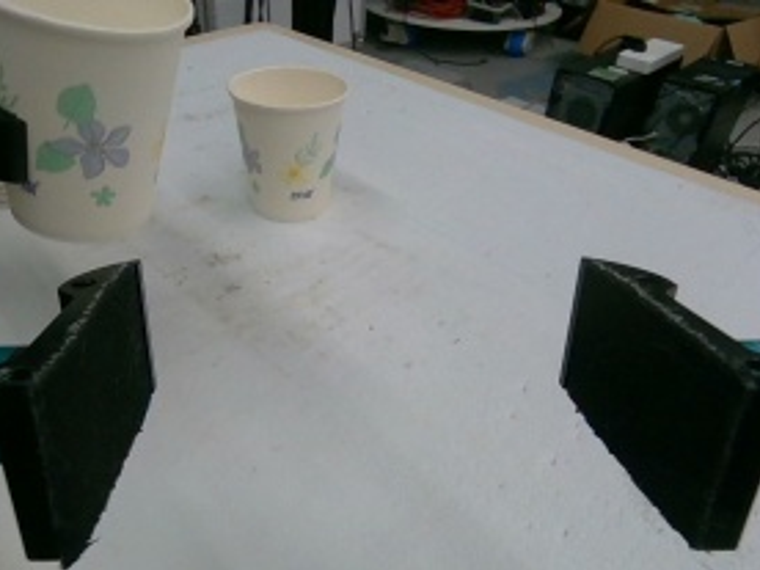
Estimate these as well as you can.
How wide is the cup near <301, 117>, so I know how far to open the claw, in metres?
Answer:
About 0.059 m
